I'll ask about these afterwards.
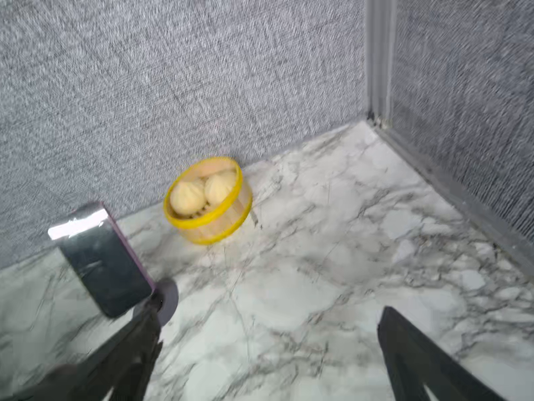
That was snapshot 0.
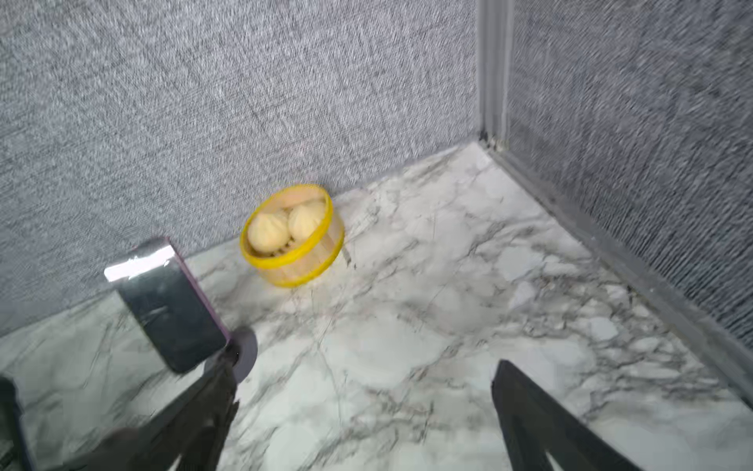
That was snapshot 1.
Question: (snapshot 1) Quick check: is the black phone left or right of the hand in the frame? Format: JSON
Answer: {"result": "left"}

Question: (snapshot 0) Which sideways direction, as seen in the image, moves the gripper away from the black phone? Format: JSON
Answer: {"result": "right"}

